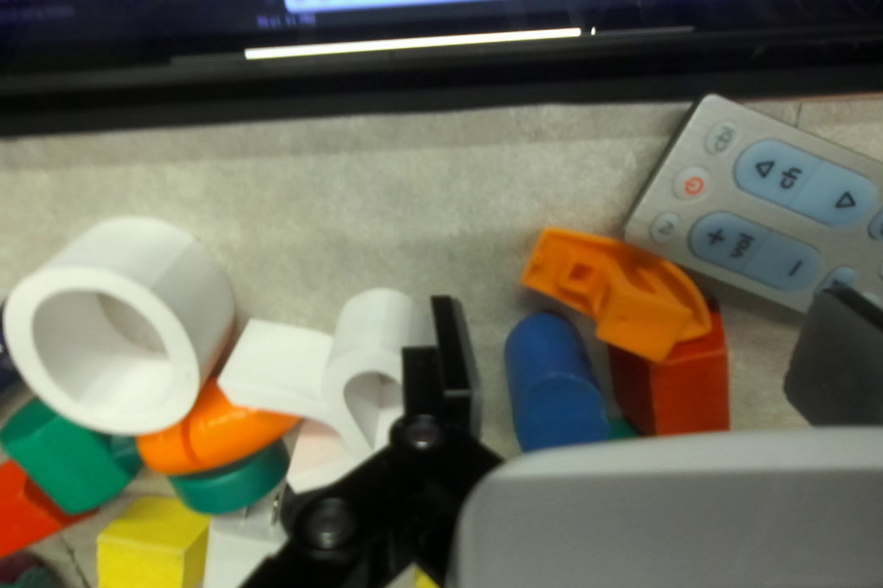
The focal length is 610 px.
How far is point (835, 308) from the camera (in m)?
0.14
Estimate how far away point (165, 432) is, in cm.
21.7
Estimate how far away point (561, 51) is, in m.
0.16
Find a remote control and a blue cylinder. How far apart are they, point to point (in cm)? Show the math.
Remote control: at (794, 209), depth ≈ 17.7 cm
Blue cylinder: at (555, 386), depth ≈ 19.1 cm
Gap in the image plane ≈ 8.5 cm
Depth gap = 19.1 − 17.7 = 1.4 cm
Straight-line distance = √(gap in the image plane² + depth gap²) = √(8.5² + 1.4²) = 8.6 cm
